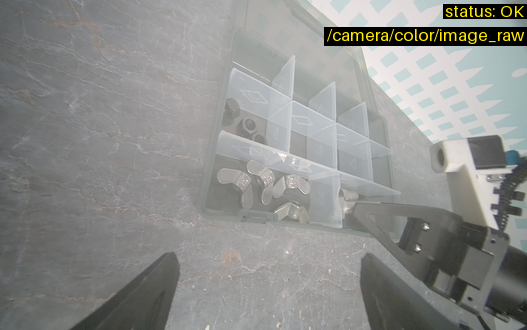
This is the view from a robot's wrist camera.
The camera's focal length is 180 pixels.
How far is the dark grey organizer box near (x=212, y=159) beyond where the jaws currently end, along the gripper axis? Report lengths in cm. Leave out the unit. 8.2
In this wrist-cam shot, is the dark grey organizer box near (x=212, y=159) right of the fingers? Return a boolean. false
